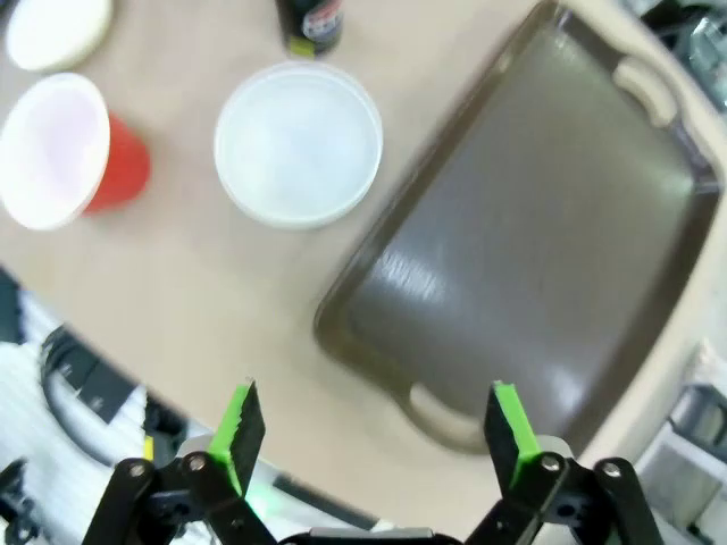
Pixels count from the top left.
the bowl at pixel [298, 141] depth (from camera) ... 12.1 inches
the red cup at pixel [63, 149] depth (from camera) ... 7.7 inches
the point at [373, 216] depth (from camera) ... 12.7 inches
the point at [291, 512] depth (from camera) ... 19.5 inches
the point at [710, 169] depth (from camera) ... 12.7 inches
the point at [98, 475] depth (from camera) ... 18.9 inches
